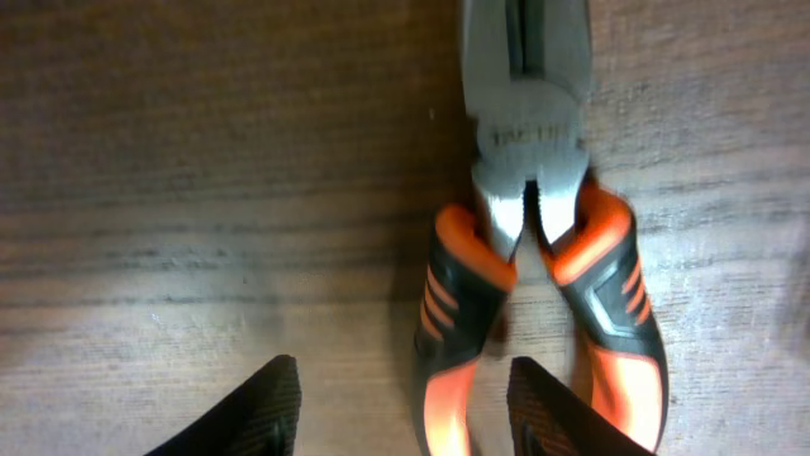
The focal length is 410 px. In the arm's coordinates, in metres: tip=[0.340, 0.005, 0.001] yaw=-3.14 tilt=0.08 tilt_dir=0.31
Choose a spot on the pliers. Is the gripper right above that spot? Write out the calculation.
Pliers: pixel (524, 36)
Where the gripper would land: (404, 344)
Error right in the image: about 0.017 m
Error up in the image: about 0.072 m
Image right, in the arm's axes = (cos(yaw), sin(yaw)) = (cos(-3.14), sin(-3.14)) = (-1.000, -0.002)
Image up, in the arm's axes = (-sin(yaw), cos(yaw)) = (0.002, -1.000)
Move = error right * image right + error up * image up = 0.017 * (-1.000, -0.002) + 0.072 * (0.002, -1.000) = (-0.017, -0.072) m
Goal = tip + move = (0.340, 0.005) + (-0.017, -0.072) = (0.323, -0.067) m
Length of the move = sqrt((-0.017)^2 + (-0.072)^2) = 0.074 m
Lined up (within 0.02 m)? 0.074 >= 0.02, so no
